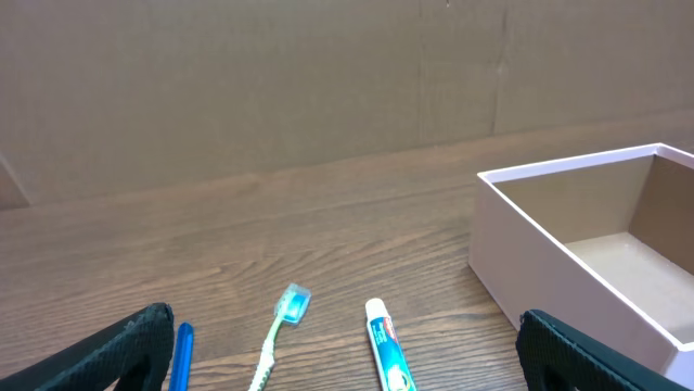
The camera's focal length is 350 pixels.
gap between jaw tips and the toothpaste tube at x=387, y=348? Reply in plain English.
From the fingertips, the distance to the toothpaste tube at x=387, y=348 comes to 18.3 cm.
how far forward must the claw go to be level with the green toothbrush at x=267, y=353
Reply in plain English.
For the fingertips to be even with the green toothbrush at x=267, y=353, the arm must advance 12.3 cm.
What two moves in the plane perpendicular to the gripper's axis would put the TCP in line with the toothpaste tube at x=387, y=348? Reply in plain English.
Aligning the claw with the toothpaste tube at x=387, y=348 in the end effector's frame takes 3.0 cm to the right and 14.2 cm down.
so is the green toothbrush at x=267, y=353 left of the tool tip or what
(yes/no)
Yes.
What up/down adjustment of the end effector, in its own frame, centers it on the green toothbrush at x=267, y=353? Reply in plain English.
The up/down move of the end effector in its own frame that lines it up with the green toothbrush at x=267, y=353 is 16.0 cm down.
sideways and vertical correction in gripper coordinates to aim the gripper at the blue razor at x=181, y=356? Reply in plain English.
The alignment correction needed for the blue razor at x=181, y=356 in the gripper frame is 13.4 cm to the left and 16.7 cm down.
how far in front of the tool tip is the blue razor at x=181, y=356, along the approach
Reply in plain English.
Along the tool axis, the blue razor at x=181, y=356 sits beyond the tool tip by 12.5 cm.
